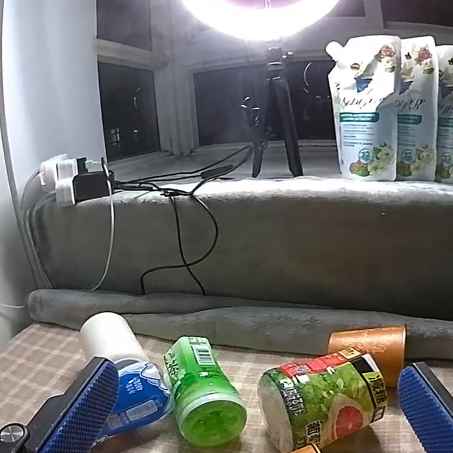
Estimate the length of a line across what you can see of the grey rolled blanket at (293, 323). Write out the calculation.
Physical size ≈ 6.1 cm
Opposite edges: (292, 353), (295, 304)
Apparent size = √((295 − 292)² + (353 − 304)²) = 49 px
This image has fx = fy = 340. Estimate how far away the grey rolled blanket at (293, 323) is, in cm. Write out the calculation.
Depth = focal length × physical size ÷ apparent size = 340 × 6.1 ÷ 49 = 42.3 cm
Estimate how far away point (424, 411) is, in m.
0.087
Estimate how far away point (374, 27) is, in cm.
83.5
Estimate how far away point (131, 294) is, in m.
0.492
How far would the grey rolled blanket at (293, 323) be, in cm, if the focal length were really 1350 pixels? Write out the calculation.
Depth = focal length × physical size ÷ apparent size = 1350 × 6.1 ÷ 49 = 168.1 cm
